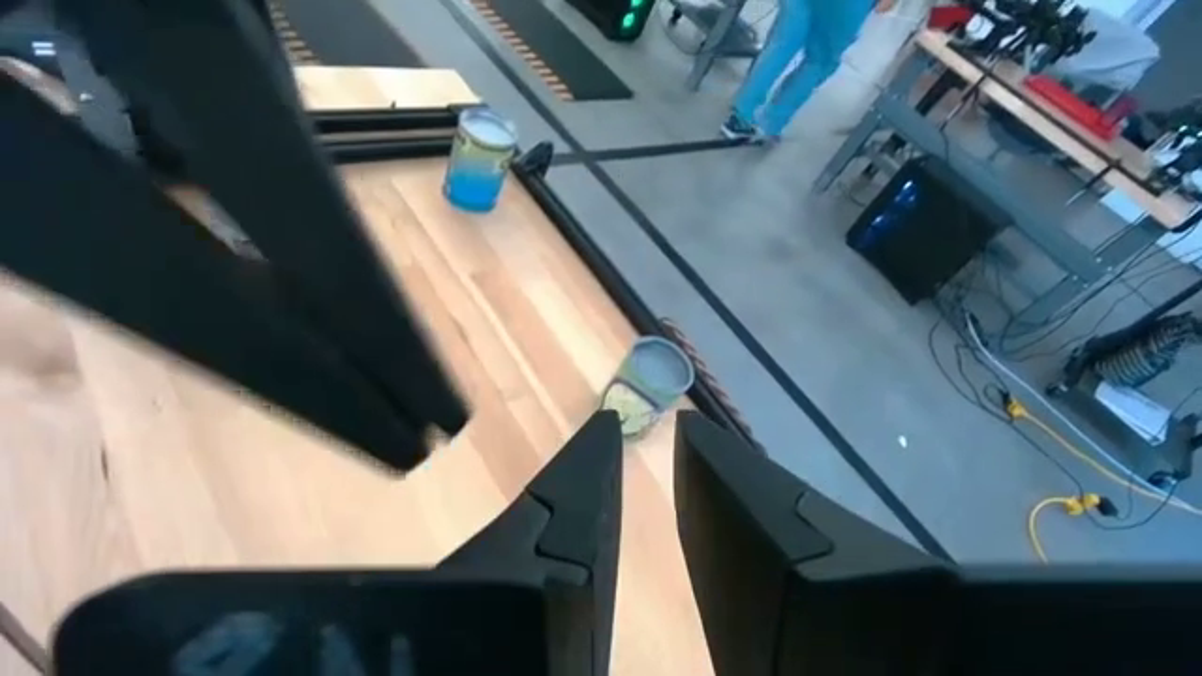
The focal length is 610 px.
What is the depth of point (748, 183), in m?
2.93
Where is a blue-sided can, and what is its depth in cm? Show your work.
Pixel: (485, 138)
Edges: (468, 208), (492, 112)
Apparent span = sqrt((492 - 468)**2 + (208 - 112)**2) = 99 px
Actual span ~ 11.2 cm
Distance from the camera = focal length * actual span / apparent span = 610 * 11.2 / 99 = 69.0 cm
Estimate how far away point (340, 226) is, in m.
0.06
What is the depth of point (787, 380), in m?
2.08
